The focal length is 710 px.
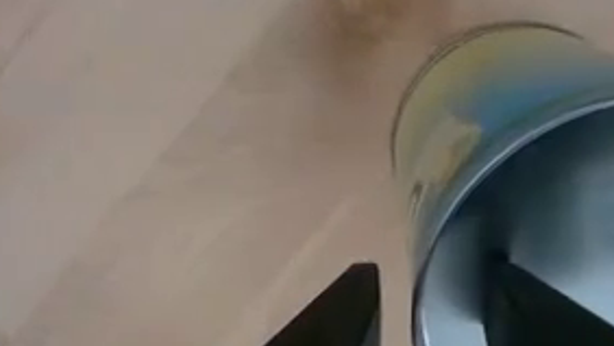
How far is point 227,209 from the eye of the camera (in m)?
0.20

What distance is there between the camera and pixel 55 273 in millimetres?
214

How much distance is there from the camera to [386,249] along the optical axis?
7.99 inches

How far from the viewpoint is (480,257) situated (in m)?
0.11

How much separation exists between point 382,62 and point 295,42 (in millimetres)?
23

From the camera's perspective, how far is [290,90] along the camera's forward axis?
0.622 ft

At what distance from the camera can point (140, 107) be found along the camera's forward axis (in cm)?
19.5

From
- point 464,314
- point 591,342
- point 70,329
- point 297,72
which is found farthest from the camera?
point 70,329

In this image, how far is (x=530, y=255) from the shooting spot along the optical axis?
11.0 centimetres

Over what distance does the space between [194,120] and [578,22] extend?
0.10m

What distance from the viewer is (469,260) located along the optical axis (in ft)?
0.36

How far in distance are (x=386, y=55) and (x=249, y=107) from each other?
0.129ft

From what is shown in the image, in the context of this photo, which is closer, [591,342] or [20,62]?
[591,342]

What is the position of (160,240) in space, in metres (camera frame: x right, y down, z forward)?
(-0.042, 0.019, 0.208)

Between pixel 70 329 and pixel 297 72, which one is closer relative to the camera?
pixel 297 72

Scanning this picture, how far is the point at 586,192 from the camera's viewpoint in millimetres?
107

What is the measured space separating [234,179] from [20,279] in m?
0.07

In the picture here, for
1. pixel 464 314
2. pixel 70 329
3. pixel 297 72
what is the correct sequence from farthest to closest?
1. pixel 70 329
2. pixel 297 72
3. pixel 464 314

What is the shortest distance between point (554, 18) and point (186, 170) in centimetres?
10.7

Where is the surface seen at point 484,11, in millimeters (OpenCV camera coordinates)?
(46, -42, 178)

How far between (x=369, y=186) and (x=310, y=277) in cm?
3.3

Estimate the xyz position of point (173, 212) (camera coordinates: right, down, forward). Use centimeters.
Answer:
(-3.7, 1.1, 20.4)
